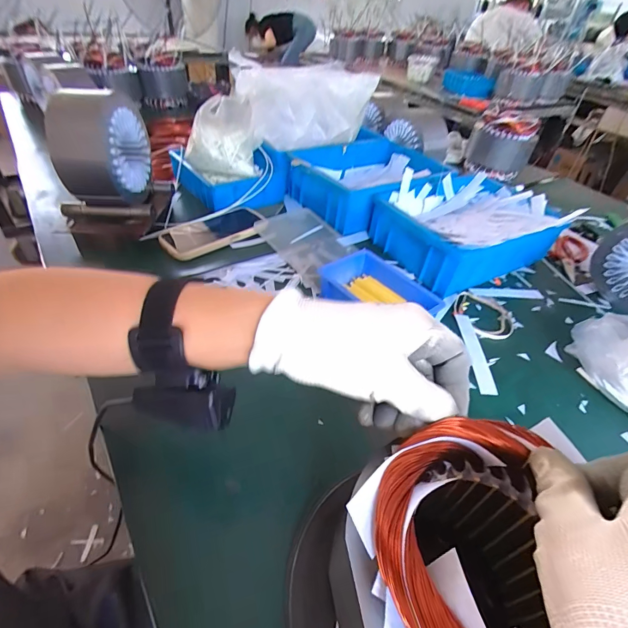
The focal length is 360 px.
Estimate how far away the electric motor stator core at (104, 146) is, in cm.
52.8
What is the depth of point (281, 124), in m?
0.619
